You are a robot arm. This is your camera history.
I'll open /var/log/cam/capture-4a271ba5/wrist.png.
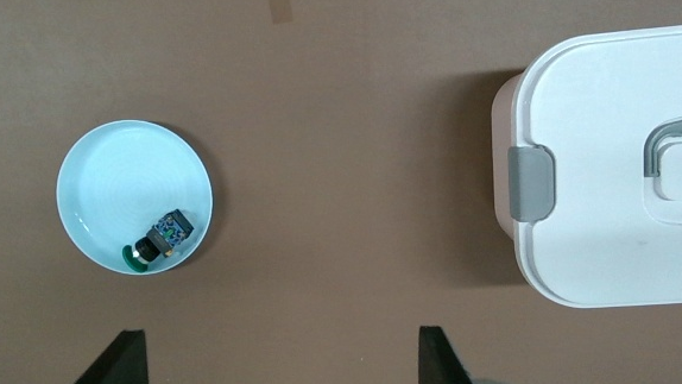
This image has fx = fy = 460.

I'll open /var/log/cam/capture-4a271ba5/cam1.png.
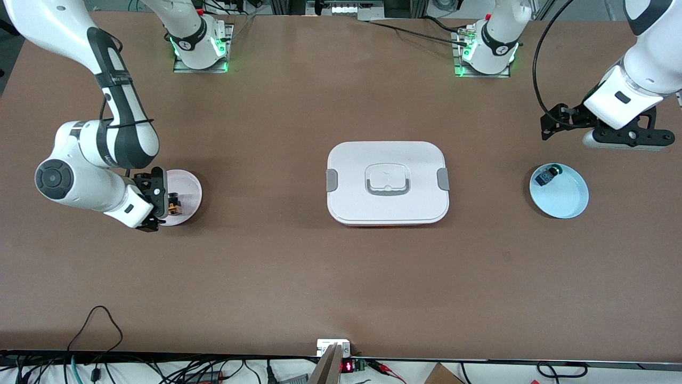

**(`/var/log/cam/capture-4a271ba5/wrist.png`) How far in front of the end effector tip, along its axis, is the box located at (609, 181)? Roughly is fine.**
22 centimetres

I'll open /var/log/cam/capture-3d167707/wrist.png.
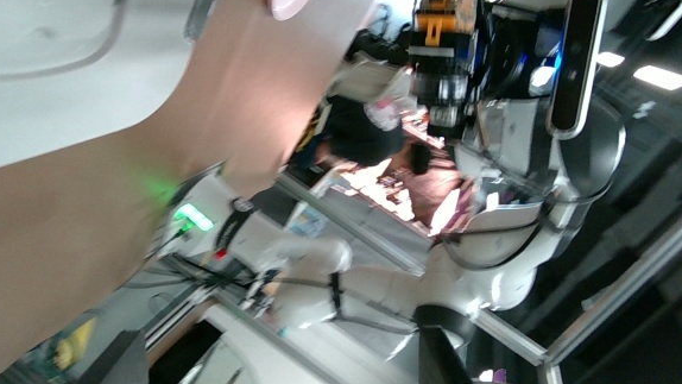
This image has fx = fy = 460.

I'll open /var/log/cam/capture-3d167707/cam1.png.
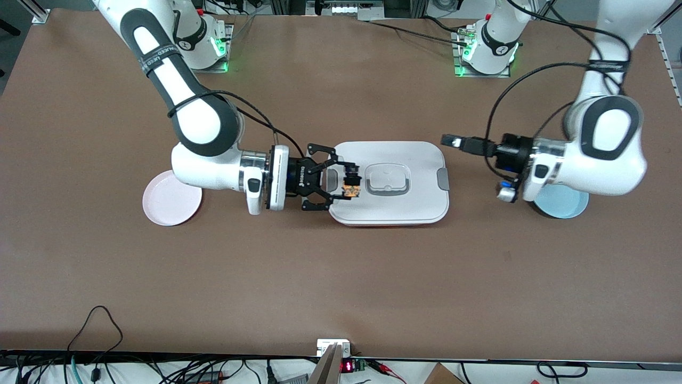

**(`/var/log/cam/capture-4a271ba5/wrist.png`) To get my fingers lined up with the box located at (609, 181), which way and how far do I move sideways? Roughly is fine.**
26 centimetres right

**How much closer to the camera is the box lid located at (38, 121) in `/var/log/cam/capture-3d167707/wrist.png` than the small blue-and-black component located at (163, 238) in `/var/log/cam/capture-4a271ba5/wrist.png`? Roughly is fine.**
22 centimetres

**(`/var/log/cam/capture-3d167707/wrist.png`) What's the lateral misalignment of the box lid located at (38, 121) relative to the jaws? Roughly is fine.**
18 centimetres left

